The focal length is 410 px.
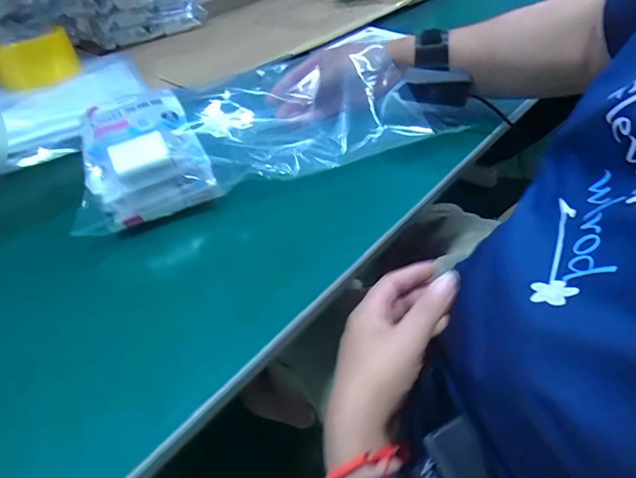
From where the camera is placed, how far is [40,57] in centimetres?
60.4

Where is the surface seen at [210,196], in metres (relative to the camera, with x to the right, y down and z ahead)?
(-0.099, -0.039, 0.374)

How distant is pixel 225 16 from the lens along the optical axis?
83.6cm

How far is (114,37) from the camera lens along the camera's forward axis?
0.75 m

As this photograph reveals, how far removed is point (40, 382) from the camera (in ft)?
1.33

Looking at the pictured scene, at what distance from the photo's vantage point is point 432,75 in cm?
42.6

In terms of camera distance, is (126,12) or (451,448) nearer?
(451,448)

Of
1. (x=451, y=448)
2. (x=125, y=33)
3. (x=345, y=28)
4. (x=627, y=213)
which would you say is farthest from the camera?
(x=125, y=33)

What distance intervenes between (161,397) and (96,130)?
11.51 inches

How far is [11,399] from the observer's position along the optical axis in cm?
39.9

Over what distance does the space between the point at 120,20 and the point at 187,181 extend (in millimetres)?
546

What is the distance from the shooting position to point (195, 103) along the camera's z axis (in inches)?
19.35

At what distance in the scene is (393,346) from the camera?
0.25 metres

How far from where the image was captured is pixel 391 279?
317 millimetres

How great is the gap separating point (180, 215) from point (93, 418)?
0.25m

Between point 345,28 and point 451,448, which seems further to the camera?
point 345,28

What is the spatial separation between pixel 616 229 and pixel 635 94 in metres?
0.07

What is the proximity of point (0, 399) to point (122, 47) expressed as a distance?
0.63 m

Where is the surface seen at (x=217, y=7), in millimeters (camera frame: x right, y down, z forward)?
(-206, -477, 834)

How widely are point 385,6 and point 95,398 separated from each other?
29.13 inches

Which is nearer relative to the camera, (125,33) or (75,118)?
(75,118)

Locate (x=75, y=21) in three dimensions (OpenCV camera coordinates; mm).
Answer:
(-447, -401, 749)

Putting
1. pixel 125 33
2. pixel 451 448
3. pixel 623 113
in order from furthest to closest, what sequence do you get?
pixel 125 33
pixel 451 448
pixel 623 113
